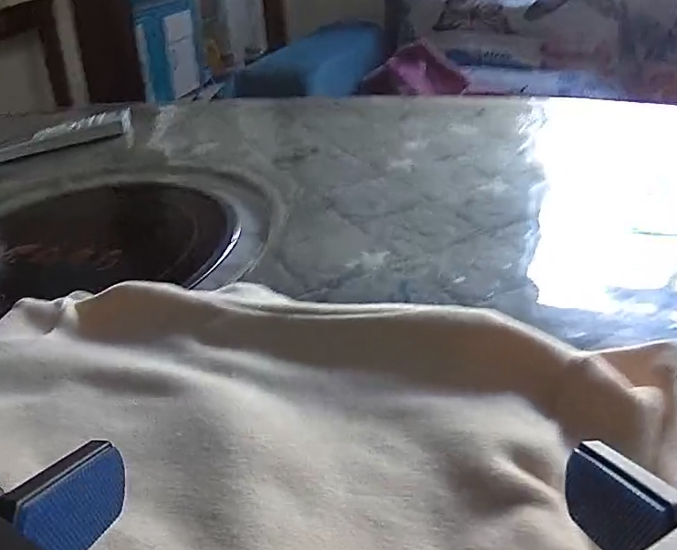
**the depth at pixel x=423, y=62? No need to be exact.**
Approx. 158 centimeters.

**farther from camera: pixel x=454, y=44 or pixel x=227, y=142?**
Pixel x=454, y=44.

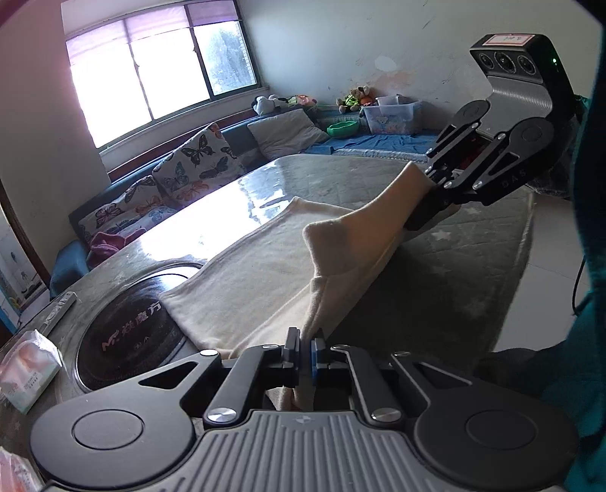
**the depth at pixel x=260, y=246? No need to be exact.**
Approx. 40 centimeters.

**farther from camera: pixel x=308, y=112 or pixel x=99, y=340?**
Pixel x=308, y=112.

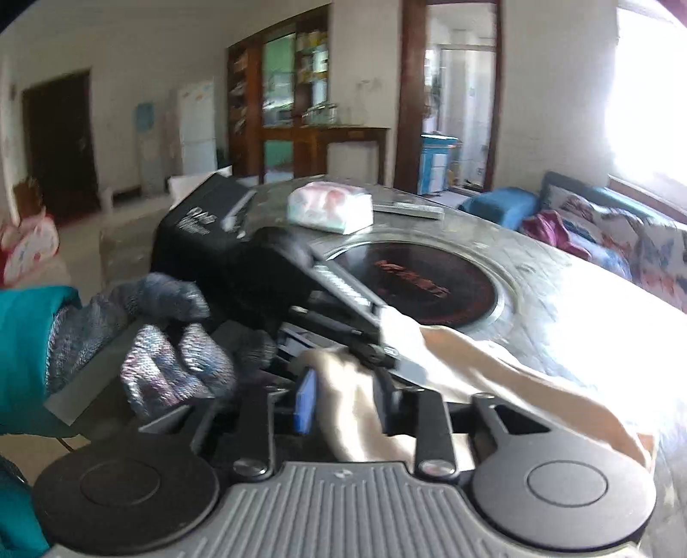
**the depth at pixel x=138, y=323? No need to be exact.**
Approx. 15 centimeters.

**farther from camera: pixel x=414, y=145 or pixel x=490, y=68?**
Pixel x=490, y=68.

